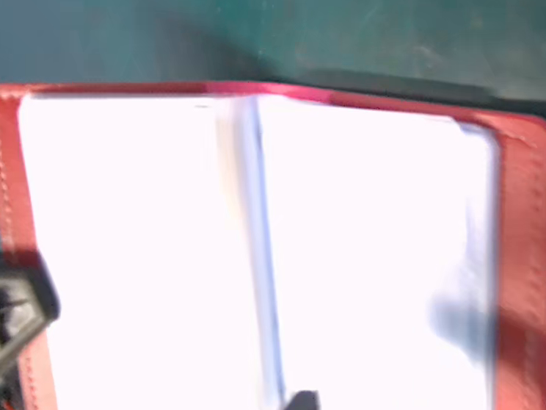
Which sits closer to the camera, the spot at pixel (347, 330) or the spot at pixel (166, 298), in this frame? The spot at pixel (347, 330)
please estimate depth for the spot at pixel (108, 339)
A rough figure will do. About 6in
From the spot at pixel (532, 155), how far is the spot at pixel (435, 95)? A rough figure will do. About 1in
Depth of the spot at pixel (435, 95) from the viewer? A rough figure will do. About 4in
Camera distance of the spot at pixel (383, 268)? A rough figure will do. About 4in
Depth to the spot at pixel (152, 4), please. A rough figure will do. About 7in
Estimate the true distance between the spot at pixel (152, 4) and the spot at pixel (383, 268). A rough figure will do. About 5in
